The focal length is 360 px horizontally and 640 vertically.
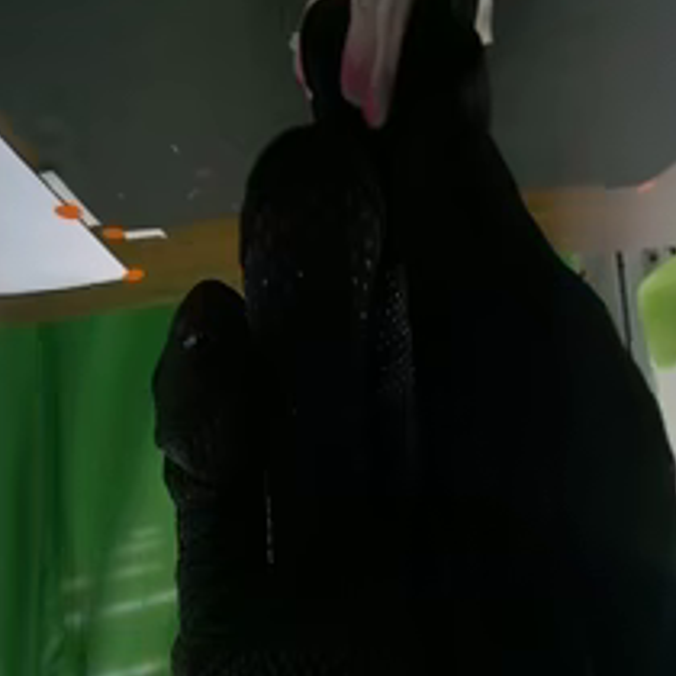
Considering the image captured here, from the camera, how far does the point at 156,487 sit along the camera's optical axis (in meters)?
1.216

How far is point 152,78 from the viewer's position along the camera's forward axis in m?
0.153

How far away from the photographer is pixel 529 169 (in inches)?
9.86

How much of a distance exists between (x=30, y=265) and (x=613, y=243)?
551 mm

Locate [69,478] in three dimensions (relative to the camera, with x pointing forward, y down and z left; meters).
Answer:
(1.163, 0.247, 0.842)

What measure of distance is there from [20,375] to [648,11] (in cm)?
150.8

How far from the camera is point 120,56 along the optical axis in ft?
0.468

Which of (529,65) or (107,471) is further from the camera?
(107,471)

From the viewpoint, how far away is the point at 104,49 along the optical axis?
5.53 inches

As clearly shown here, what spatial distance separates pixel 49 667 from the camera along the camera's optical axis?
3.614 ft

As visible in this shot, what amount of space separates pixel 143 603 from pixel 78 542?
0.221 m

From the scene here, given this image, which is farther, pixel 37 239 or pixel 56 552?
pixel 56 552

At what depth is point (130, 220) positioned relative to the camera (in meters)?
0.235

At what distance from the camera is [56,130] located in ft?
0.551

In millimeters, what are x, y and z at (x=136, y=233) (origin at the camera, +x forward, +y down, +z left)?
(249, -40, 136)

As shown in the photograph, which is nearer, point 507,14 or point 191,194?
point 507,14

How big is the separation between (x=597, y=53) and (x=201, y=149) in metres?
0.201
